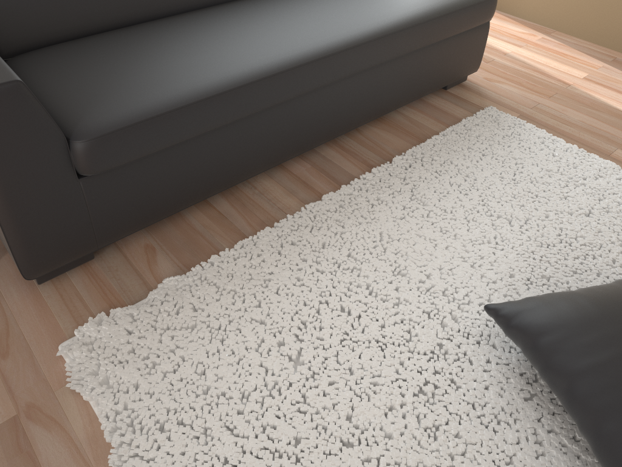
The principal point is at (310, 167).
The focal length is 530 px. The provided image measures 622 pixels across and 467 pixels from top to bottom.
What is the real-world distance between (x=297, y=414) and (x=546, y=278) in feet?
2.87

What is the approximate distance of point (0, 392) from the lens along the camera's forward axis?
130 cm

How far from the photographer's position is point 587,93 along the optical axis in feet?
8.78

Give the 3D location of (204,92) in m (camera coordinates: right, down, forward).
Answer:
(-0.32, -0.22, 1.59)

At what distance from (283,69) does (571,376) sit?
117 centimetres

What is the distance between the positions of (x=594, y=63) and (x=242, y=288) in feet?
8.03

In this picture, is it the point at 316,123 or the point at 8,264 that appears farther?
the point at 316,123

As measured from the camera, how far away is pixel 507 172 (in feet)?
6.77

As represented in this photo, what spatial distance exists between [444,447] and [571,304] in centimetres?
47

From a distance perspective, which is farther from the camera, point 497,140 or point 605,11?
point 605,11

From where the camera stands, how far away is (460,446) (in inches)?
47.5

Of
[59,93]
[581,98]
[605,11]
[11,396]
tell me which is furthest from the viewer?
[605,11]

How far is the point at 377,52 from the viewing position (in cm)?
202

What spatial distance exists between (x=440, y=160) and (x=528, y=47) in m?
1.43

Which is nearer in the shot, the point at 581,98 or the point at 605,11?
the point at 581,98

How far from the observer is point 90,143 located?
4.58ft

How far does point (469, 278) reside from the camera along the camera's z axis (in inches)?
63.8

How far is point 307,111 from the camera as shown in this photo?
6.41 feet

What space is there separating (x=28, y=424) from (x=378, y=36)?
1604mm

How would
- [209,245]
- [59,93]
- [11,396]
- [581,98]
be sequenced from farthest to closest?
[581,98] → [209,245] → [59,93] → [11,396]

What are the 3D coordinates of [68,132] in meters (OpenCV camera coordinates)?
(-0.64, -0.09, 1.40)

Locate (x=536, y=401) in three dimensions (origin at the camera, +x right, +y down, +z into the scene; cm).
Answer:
(55, 57, 130)

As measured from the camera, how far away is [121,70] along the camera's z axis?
1646 millimetres
